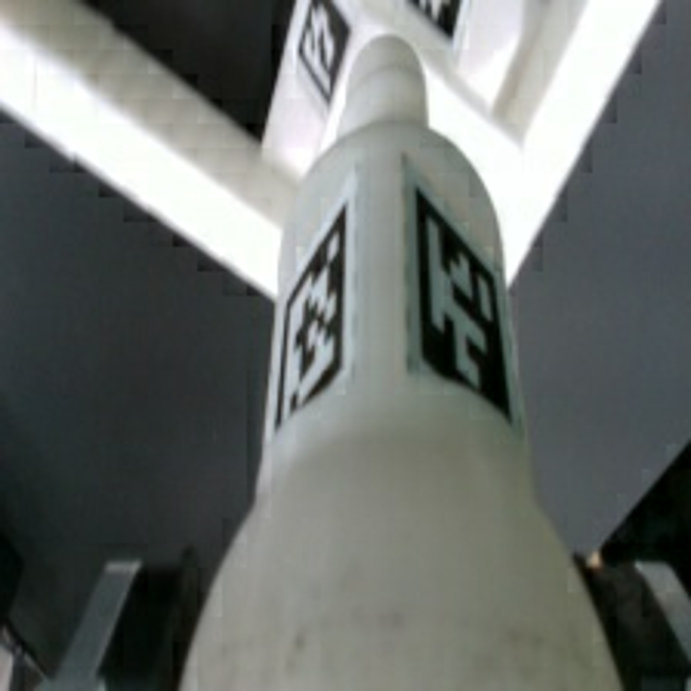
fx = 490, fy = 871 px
Prompt: I'd like the distance from the camera to the spot at (198, 476).
Response: 30.3 centimeters

Prompt: Depth estimate for the spot at (603, 498), please.
Response: 29.7 centimeters

Prompt: How far is the spot at (103, 627) from where the picture was taken?
Response: 8.5 centimeters

